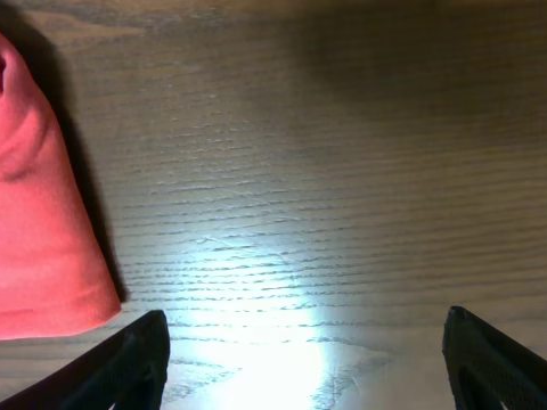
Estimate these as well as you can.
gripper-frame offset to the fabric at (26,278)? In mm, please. 145 millimetres to the left; 44 millimetres down; 85 millimetres forward.
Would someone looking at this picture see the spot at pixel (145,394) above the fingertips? No.
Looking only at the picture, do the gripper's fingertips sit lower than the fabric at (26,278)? Yes.
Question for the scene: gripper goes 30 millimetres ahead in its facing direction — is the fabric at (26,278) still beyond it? Yes.
